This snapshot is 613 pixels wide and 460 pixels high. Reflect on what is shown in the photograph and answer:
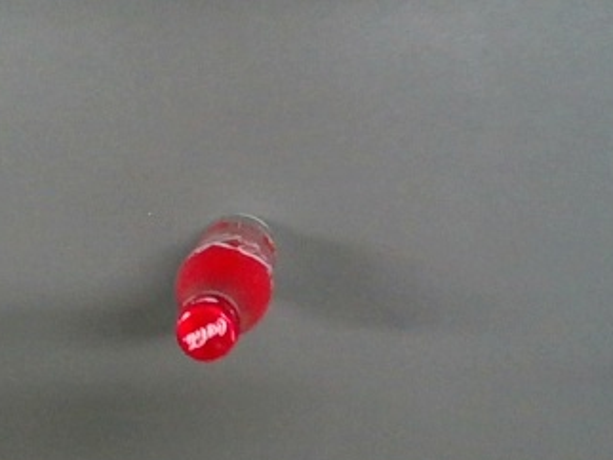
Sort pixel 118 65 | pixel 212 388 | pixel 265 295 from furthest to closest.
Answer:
1. pixel 212 388
2. pixel 118 65
3. pixel 265 295

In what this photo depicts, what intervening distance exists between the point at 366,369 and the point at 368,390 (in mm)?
15

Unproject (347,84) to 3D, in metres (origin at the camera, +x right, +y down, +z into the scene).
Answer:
(0.025, -0.093, 0.475)

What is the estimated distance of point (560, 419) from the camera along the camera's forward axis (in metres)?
0.517

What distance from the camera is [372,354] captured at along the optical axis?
50.6cm

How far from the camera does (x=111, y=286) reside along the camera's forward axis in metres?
0.492

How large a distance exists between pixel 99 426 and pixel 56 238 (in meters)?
0.139

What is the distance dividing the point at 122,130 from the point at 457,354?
0.271 m

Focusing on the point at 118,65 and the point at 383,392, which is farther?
the point at 383,392

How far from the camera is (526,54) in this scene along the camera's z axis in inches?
18.74

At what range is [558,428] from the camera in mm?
518

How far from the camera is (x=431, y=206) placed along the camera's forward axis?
1.608ft

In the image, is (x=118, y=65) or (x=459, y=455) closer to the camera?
(x=118, y=65)

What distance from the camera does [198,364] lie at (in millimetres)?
503

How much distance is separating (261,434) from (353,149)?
20.8 centimetres

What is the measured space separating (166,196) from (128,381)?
0.438 feet

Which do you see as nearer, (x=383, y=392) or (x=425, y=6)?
(x=425, y=6)

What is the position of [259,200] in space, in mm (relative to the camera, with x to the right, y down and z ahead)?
(-32, -19, 486)

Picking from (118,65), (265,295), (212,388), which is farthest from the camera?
(212,388)

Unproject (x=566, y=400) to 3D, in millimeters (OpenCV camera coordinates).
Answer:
(177, 117, 515)

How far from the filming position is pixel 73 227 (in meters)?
0.485

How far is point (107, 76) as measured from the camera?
470mm

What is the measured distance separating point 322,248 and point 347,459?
0.153m
